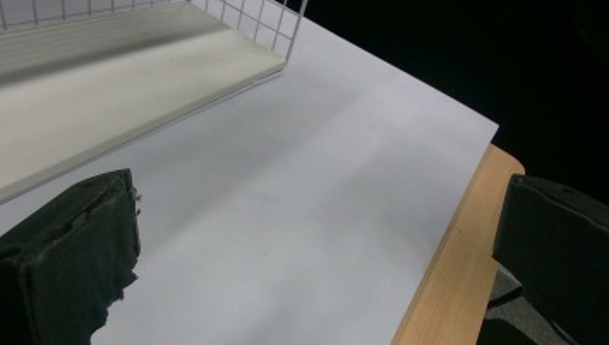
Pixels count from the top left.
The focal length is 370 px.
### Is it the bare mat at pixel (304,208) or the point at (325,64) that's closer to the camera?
the bare mat at pixel (304,208)

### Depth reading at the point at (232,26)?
0.440 m

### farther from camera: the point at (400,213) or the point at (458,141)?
the point at (458,141)

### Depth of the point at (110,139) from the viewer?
0.244 m

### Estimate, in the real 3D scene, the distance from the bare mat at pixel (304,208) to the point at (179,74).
0.165 m

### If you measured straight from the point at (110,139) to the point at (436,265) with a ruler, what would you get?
0.265 m

